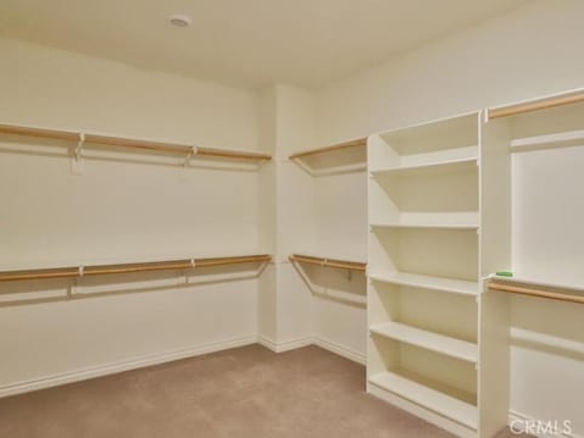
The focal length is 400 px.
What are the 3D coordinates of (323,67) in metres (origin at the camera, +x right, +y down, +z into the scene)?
(0.28, -1.29, 3.40)

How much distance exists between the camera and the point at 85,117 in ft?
10.8

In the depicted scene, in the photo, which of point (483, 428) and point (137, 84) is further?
point (137, 84)

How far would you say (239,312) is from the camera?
13.1 feet

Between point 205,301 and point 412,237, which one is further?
point 205,301

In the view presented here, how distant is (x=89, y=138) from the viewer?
10.1ft

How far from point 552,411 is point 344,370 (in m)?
1.53

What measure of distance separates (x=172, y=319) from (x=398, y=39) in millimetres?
2945

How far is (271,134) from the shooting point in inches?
154

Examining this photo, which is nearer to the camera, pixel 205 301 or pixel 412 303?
pixel 412 303

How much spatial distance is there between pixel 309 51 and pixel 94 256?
235cm

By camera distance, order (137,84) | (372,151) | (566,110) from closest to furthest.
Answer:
(566,110), (372,151), (137,84)

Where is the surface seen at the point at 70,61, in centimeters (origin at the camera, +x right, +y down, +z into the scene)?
(-170, -121, 321)

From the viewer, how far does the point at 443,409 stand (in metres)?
2.37

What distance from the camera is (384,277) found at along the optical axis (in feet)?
9.18

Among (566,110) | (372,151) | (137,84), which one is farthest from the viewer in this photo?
(137,84)

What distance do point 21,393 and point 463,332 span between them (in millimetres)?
3145

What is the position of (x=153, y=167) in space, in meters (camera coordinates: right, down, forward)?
(-1.20, -0.45, 3.56)

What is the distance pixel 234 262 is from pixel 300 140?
1348 mm

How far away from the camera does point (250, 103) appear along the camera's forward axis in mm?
4056

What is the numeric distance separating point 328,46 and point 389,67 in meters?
0.55

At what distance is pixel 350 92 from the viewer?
3.58 metres

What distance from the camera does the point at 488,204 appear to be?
219cm
